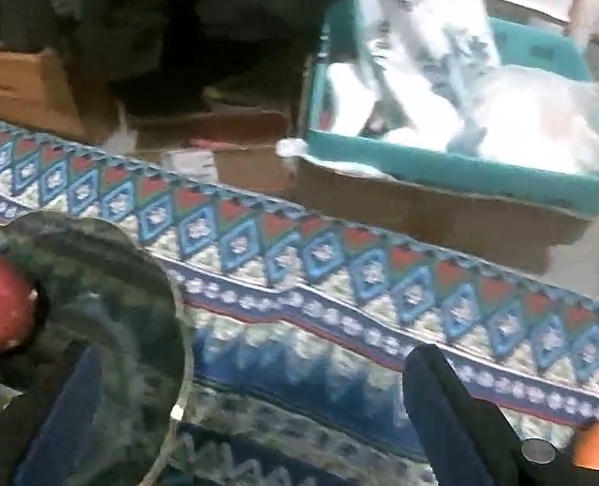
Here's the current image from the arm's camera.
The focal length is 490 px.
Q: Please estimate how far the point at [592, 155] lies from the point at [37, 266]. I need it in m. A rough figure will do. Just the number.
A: 0.54
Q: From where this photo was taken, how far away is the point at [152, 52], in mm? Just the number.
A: 558
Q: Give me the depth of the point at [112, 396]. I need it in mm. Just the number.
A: 303
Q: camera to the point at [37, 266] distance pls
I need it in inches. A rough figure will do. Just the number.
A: 13
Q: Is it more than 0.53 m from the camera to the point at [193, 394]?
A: No
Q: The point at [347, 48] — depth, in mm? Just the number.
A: 585
